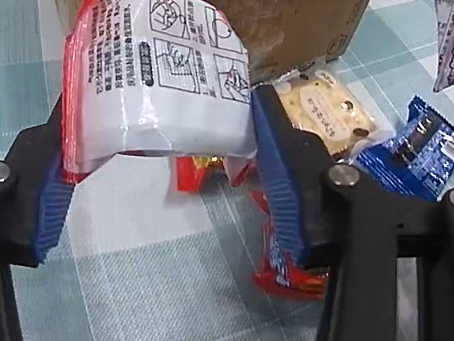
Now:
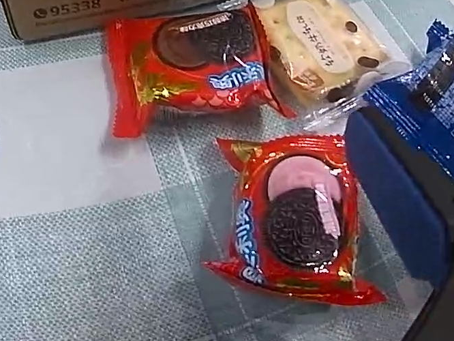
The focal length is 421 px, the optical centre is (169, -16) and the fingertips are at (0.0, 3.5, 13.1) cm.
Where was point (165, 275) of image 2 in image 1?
[218, 287]
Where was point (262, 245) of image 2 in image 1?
[287, 259]
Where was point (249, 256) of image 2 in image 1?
[280, 268]
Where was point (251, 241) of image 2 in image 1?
[281, 258]
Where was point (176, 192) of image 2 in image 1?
[222, 229]
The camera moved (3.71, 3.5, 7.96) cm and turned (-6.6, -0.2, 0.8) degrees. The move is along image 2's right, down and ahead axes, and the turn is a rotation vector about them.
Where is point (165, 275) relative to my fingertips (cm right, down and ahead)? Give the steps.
Same point in image 1: (218, 287)
Lens distortion: too large to triangulate
Estimated depth ≈ 15.9 cm
Right of the camera ≈ -0.2 cm
Down from the camera ≈ 13.4 cm
Offset = (right, down, depth) − fingertips = (-0.2, 13.4, 15.9) − (0.0, 3.5, 13.1) = (-0.2, 9.9, 2.8) cm
Between the fingers? no
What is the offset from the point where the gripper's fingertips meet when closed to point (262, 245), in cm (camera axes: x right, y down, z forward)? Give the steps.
Same point in image 1: (287, 259)
Lens distortion: too large to triangulate
Estimated depth ≈ 14.2 cm
Right of the camera ≈ 3.7 cm
Down from the camera ≈ 10.5 cm
Offset = (right, down, depth) − fingertips = (3.7, 10.5, 14.2) − (0.0, 3.5, 13.1) = (3.7, 7.0, 1.1) cm
Between the fingers? no
